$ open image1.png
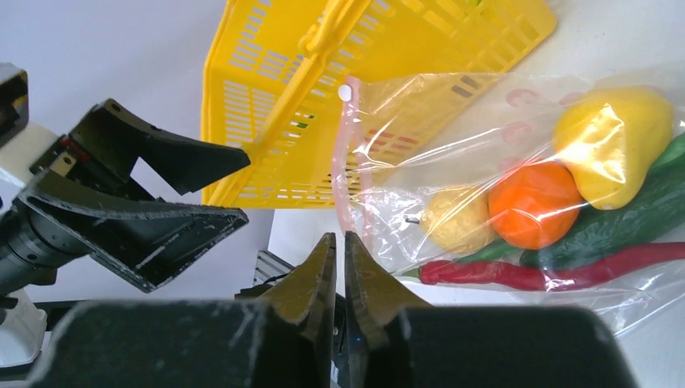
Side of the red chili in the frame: right.
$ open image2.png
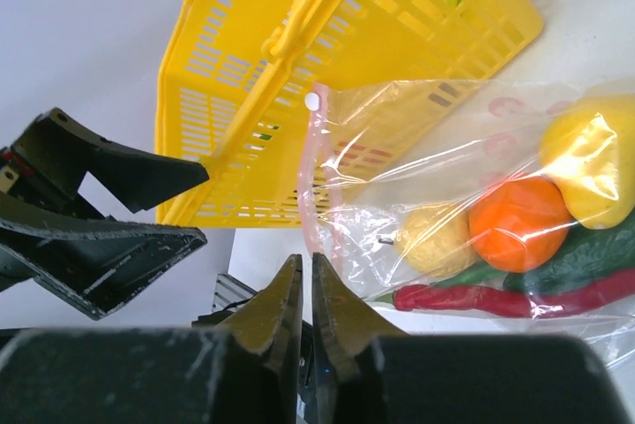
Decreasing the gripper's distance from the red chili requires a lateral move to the right.
